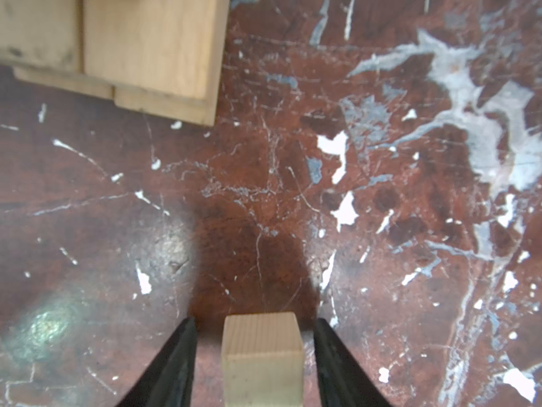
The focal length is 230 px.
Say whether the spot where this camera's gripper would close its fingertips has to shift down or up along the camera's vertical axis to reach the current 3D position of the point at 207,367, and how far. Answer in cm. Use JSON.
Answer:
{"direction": "down", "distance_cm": 1.9}

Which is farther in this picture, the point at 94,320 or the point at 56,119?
the point at 94,320

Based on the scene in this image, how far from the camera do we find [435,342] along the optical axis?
11.2 centimetres

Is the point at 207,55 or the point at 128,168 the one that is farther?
the point at 128,168

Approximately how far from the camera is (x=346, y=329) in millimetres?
105

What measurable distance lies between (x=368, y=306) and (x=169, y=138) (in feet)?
0.336

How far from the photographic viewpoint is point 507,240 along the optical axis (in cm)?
10.0

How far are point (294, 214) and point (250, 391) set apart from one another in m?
0.062

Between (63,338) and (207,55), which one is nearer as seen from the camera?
(207,55)

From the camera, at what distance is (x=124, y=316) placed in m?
0.092

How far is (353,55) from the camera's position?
0.248ft

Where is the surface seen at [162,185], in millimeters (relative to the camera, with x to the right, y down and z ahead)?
(-39, -6, 80)

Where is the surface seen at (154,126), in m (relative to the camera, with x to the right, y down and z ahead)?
(-0.039, -0.024, 0.074)

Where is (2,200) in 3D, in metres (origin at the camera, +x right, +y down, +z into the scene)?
(-0.095, -0.001, 0.075)

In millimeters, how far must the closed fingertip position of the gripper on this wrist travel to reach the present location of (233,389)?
18

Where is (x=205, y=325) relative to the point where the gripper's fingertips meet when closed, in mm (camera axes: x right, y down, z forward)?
(-22, -2, 3)

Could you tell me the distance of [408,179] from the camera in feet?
0.292

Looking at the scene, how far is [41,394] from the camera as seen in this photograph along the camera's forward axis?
0.320 ft

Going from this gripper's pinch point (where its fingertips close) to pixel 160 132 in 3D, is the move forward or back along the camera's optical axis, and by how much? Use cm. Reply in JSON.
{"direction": "back", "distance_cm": 1.9}

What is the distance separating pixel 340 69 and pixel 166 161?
6.5 centimetres

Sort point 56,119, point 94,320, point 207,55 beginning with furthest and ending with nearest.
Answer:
point 94,320 → point 56,119 → point 207,55

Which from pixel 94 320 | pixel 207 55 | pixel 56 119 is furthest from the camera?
pixel 94 320

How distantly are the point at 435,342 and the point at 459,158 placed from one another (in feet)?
0.261

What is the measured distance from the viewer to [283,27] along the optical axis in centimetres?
7.1

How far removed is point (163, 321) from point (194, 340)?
1.6 cm

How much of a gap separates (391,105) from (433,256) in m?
0.061

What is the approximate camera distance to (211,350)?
0.329ft
